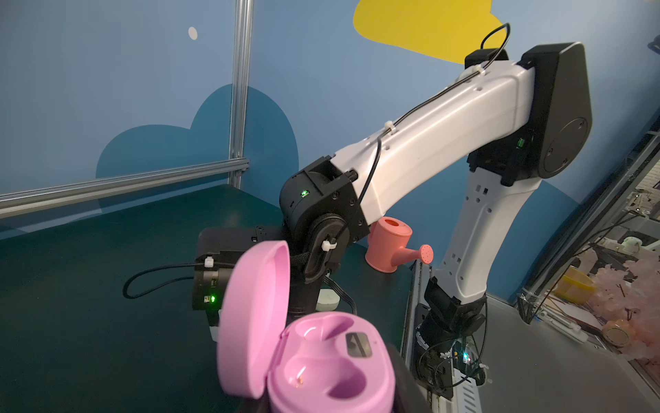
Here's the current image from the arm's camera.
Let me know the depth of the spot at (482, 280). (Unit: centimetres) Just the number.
35.3
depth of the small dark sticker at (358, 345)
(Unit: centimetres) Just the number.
7.9
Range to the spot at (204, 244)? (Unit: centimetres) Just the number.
20.1
